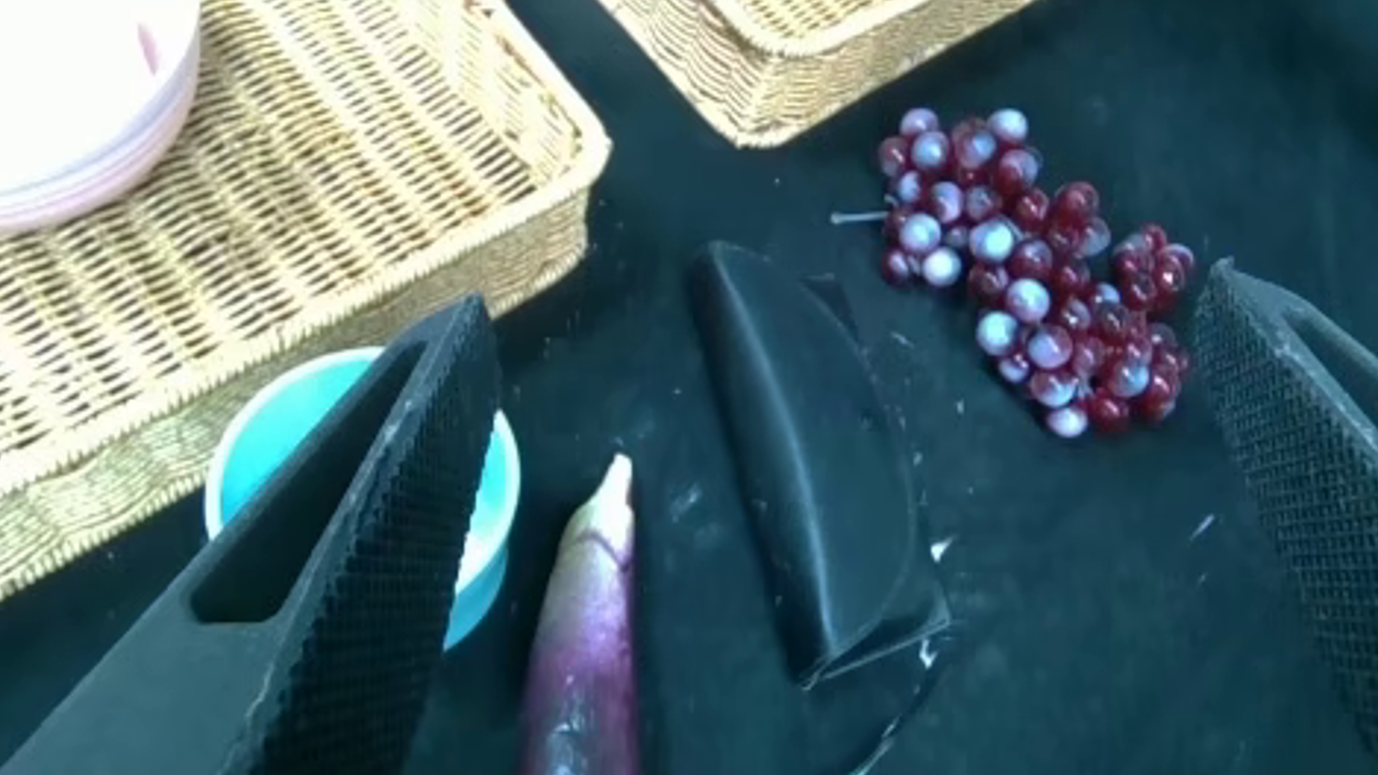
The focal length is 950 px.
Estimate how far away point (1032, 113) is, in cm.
53.1
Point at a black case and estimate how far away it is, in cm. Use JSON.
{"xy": [818, 482], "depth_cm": 35.4}
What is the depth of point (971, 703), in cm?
36.5
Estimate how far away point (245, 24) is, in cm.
41.2
